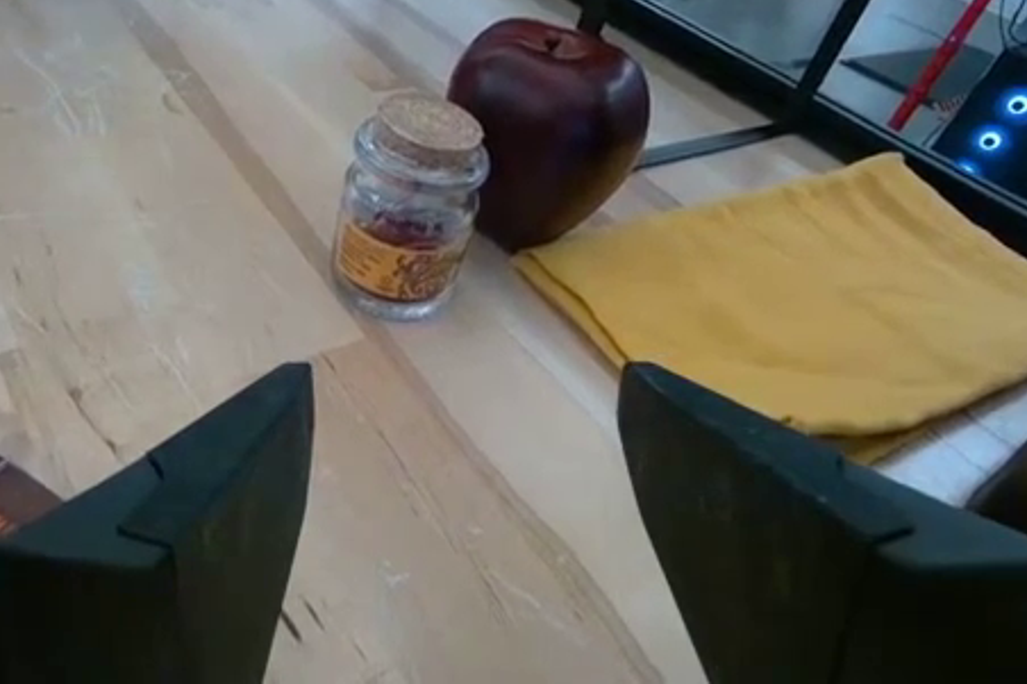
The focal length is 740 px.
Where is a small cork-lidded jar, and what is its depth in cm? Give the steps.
Pixel: (421, 162)
Edges: (381, 317), (435, 98)
Size in pixels = √((435 - 381)² + (317 - 98)²) = 226 px
Actual size ≈ 6.7 cm
Distance = focal length × actual size / size in pixels = 740 × 6.7 / 226 = 21.9 cm
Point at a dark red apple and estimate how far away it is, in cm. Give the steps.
Pixel: (548, 82)
Edges: (532, 21), (576, 220)
Size in pixels = √((576 - 532)² + (220 - 21)²) = 204 px
Actual size ≈ 6.7 cm
Distance = focal length × actual size / size in pixels = 740 × 6.7 / 204 = 24.3 cm
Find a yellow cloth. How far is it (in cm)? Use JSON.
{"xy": [814, 294], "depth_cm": 27.6}
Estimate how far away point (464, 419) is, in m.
0.202
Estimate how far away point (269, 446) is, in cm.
7.9
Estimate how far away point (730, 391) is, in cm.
22.2
